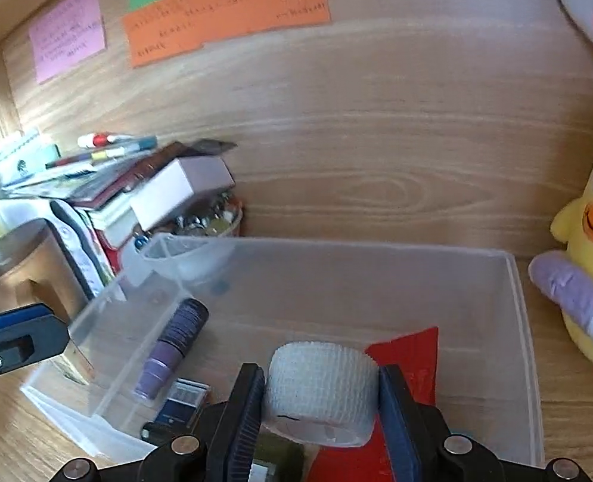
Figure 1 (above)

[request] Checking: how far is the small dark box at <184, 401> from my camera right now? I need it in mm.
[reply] 216mm, roughly.
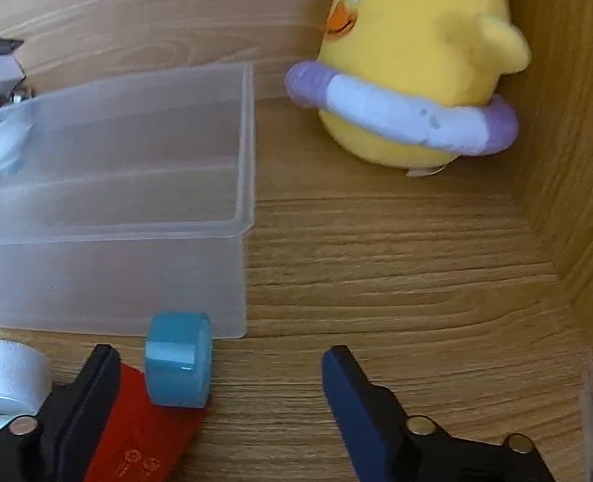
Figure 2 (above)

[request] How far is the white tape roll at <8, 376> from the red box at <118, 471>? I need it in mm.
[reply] 60mm
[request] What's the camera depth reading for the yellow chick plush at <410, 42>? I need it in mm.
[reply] 171mm from the camera.
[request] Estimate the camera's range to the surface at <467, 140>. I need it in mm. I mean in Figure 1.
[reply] Approximately 267mm.
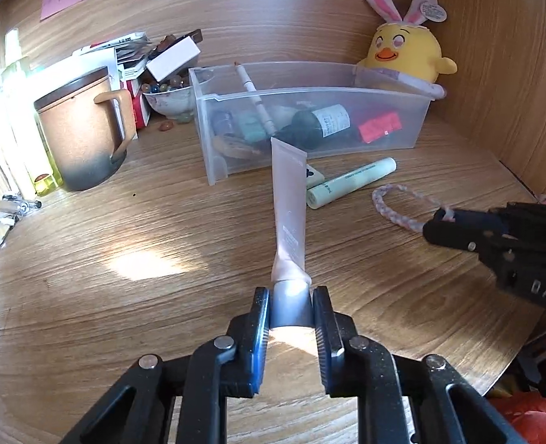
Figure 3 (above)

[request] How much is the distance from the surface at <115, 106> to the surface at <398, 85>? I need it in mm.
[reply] About 333mm.
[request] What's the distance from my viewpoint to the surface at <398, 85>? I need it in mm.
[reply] It's about 265mm away.
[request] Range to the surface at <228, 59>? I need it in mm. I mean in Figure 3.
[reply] Approximately 357mm.
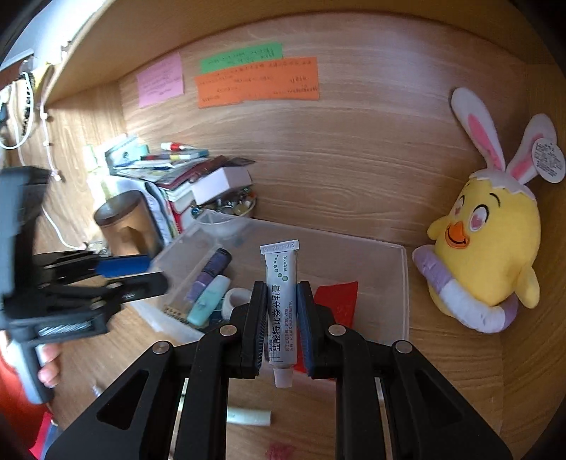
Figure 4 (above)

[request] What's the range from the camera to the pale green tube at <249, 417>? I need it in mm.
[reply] Approximately 138mm.
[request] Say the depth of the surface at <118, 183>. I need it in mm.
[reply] 292mm from the camera.
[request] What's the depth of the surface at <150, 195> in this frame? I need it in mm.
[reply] Estimated at 290mm.
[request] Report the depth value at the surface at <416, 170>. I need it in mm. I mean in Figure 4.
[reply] Looks like 251mm.
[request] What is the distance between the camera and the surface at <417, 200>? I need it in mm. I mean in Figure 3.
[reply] 200mm, roughly.
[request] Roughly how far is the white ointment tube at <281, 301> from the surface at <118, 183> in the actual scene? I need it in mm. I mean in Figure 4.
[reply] My estimate is 352mm.
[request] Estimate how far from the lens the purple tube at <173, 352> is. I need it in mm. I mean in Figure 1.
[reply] About 243mm.
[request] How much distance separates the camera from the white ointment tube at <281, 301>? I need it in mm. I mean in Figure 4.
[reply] I'd estimate 111mm.
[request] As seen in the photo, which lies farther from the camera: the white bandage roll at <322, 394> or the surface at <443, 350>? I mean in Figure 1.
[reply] the surface at <443, 350>
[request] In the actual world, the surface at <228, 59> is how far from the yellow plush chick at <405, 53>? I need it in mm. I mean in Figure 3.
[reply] About 293mm, straight-line.
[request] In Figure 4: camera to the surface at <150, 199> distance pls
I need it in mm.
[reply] That's 299mm.
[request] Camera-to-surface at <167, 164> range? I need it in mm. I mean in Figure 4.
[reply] The camera is 288mm from the surface at <167, 164>.
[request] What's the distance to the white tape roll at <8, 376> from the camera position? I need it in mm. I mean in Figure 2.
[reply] I'd say 105mm.
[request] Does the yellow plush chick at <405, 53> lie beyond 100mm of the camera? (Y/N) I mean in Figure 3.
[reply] Y
